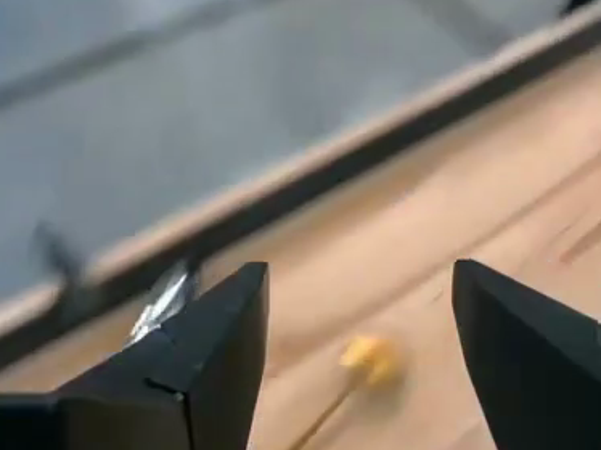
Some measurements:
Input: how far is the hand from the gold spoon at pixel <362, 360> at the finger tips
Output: Approximately 22.6 cm
